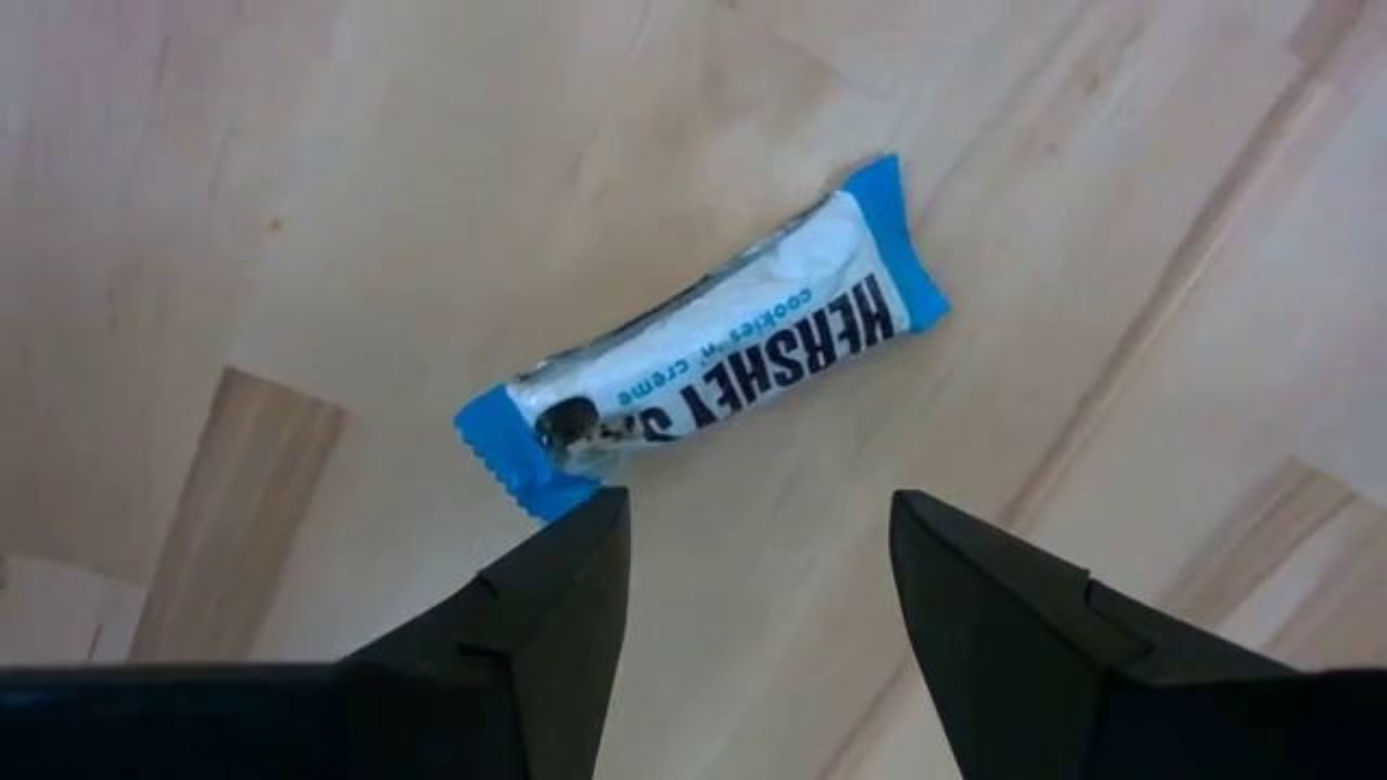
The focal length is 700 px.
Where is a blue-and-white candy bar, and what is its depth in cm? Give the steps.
Position in the image: (705, 371)
Endpoints: (503, 484), (909, 238)
Size in the image = √((909 - 503)² + (484 - 238)²) = 475 px
Actual size ≈ 8.8 cm
Distance from the camera = focal length × actual size / size in the image = 700 × 8.8 / 475 = 13.0 cm
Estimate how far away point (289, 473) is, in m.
0.137
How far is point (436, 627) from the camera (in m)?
0.064
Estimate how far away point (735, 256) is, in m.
0.131
